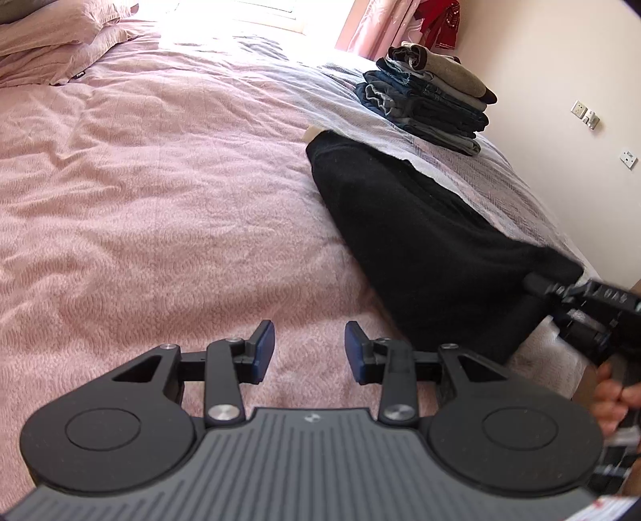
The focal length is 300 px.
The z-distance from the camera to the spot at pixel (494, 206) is 503 millimetres.
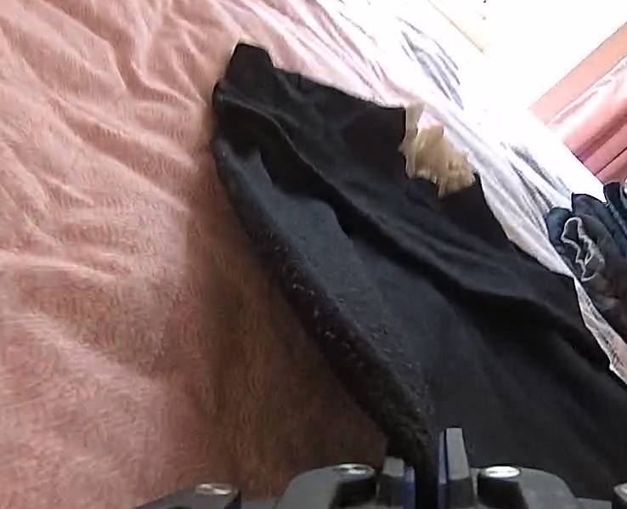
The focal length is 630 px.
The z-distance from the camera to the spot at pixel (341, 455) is 278 millimetres.
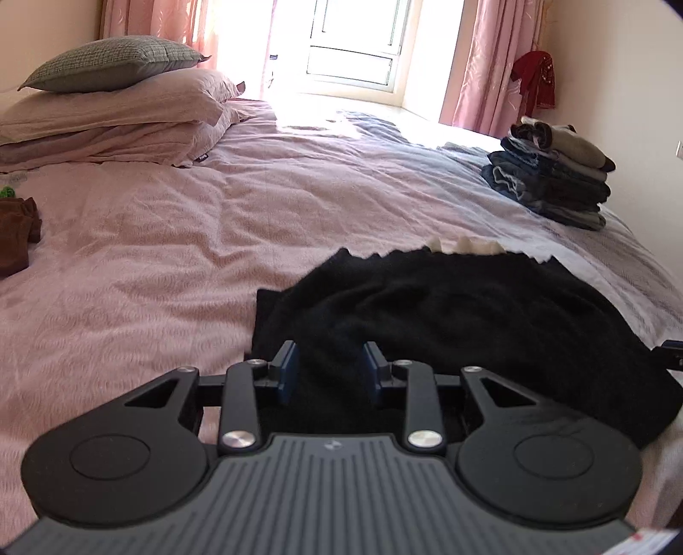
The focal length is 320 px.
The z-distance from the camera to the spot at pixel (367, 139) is 855 millimetres.
